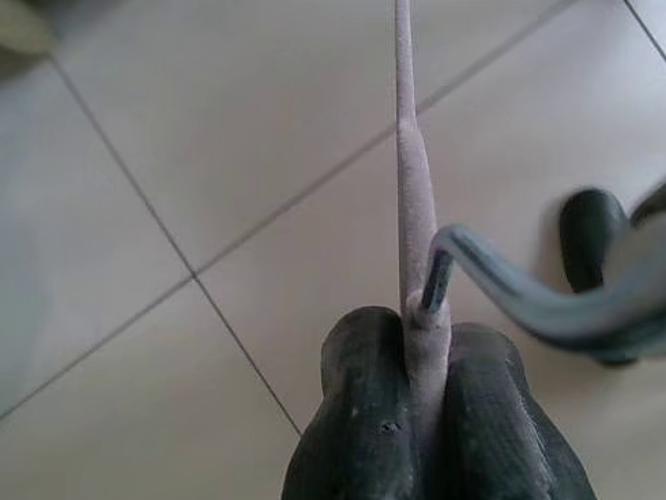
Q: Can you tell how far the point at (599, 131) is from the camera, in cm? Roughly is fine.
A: about 53 cm
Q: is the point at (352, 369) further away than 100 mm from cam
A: no
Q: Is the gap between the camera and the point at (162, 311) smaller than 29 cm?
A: no
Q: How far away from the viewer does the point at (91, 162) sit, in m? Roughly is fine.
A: about 0.70 m
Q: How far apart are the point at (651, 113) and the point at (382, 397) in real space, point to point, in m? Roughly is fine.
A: about 0.56 m
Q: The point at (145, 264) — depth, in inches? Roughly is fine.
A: about 27 in
